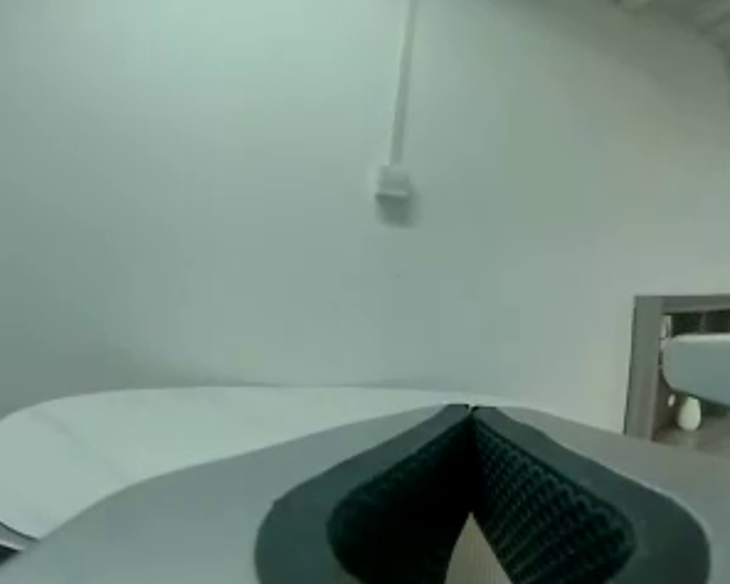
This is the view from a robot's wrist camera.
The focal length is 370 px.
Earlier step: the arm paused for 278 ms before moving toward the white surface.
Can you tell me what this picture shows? A dark gripper with textured inner pads is in front of a smooth white surface, with a pale wall behind it and a grey-framed opening or mirror at the right.
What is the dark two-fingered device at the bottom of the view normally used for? Grasping and holding objects
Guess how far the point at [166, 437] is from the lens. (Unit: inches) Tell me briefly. 28 in.
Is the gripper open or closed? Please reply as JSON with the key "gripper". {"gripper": "closed"}
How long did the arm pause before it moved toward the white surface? The arm paused for 278 ms.
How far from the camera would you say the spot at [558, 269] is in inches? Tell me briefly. Estimated at 46 in.
